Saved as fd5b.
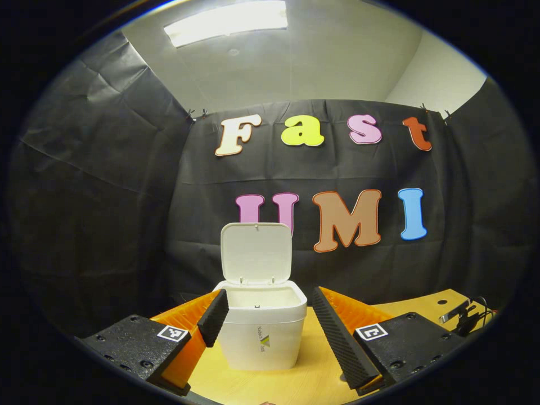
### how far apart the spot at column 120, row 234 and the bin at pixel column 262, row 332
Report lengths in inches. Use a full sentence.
The real-world distance between the spot at column 120, row 234 and the bin at pixel column 262, row 332 is approximately 24.5in.

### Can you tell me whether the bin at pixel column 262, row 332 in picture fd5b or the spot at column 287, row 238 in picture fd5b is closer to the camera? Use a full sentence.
Out of the bin at pixel column 262, row 332 in picture fd5b and the spot at column 287, row 238 in picture fd5b, closest to the camera is the bin at pixel column 262, row 332 in picture fd5b.

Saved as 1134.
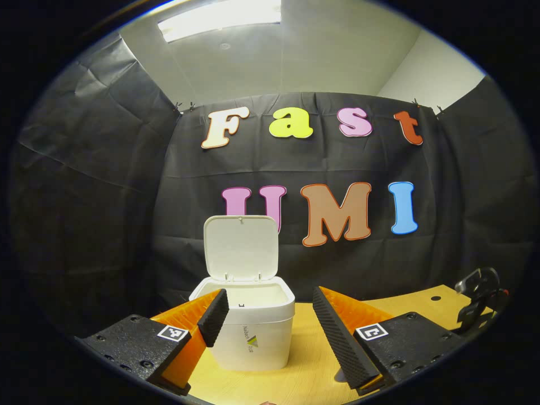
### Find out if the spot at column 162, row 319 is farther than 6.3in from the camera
no

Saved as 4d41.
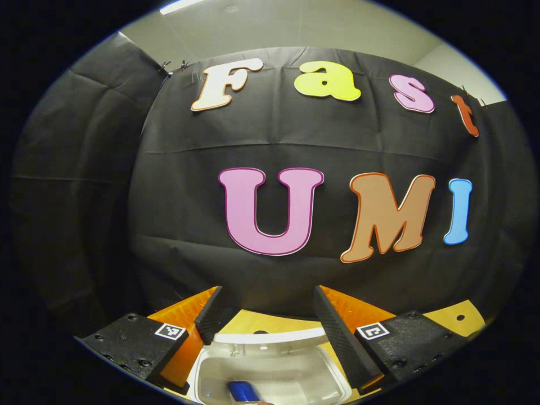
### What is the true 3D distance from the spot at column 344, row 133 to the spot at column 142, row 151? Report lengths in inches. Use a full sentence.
Going straight from the spot at column 344, row 133 to the spot at column 142, row 151 covers 29.2in.

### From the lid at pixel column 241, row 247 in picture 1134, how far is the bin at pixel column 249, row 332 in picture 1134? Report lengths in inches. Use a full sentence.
The vector from the lid at pixel column 241, row 247 in picture 1134 to the bin at pixel column 249, row 332 in picture 1134 has a length of 9.3in.

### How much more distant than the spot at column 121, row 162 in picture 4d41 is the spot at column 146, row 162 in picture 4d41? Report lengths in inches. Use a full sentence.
The spot at column 146, row 162 in picture 4d41 is more remote from the camera than the spot at column 121, row 162 in picture 4d41 by 4.1in.

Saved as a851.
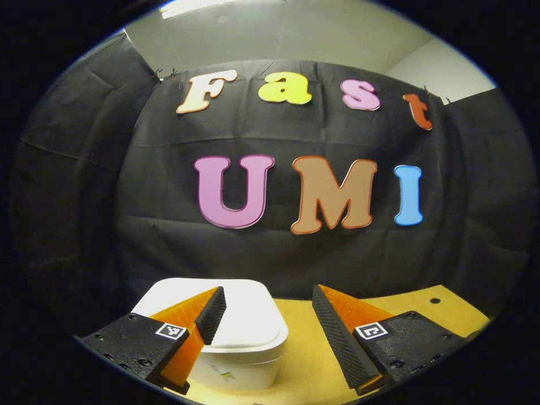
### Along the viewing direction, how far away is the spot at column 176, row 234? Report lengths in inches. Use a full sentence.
The spot at column 176, row 234 lies at roughly 25.7in from the camera.

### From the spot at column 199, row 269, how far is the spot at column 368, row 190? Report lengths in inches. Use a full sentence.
Taking depth into account, the spot at column 199, row 269 and the spot at column 368, row 190 are 30.6in apart.

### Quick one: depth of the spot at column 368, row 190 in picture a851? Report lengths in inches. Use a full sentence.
The distance between the camera and the spot at column 368, row 190 in picture a851 comes out to 24.1in.

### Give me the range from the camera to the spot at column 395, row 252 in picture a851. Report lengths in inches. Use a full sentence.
Looking through the camera, the spot at column 395, row 252 in picture a851 is about 23.8in away.

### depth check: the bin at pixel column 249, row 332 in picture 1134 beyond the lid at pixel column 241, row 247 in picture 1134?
no

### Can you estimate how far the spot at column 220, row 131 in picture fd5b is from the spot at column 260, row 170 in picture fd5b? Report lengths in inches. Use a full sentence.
Measured in 3D, the distance from the spot at column 260, row 170 in picture fd5b to the spot at column 220, row 131 in picture fd5b is 16.8in.

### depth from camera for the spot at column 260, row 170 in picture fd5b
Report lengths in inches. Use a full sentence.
The camera is separated from the spot at column 260, row 170 in picture fd5b by 35.0in.

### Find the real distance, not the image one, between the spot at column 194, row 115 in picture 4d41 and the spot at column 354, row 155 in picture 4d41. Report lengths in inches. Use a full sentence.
The Euclidean distance from the spot at column 194, row 115 in picture 4d41 to the spot at column 354, row 155 in picture 4d41 measures 23.0in.

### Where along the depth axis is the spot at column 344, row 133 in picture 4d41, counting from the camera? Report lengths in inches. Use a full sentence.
From where the picture was taken, the spot at column 344, row 133 in picture 4d41 is about 18.4in away.

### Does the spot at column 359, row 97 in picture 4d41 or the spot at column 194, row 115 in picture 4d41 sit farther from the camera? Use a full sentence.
Of the spot at column 359, row 97 in picture 4d41 and the spot at column 194, row 115 in picture 4d41, the one with the larger depth is the spot at column 194, row 115 in picture 4d41.

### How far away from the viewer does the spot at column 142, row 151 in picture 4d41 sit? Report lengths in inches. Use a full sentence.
From the lens, the spot at column 142, row 151 in picture 4d41 is about 21.9in away.

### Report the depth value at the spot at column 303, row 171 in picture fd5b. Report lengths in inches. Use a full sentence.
The spot at column 303, row 171 in picture fd5b has a depth from the camera of 33.2in.

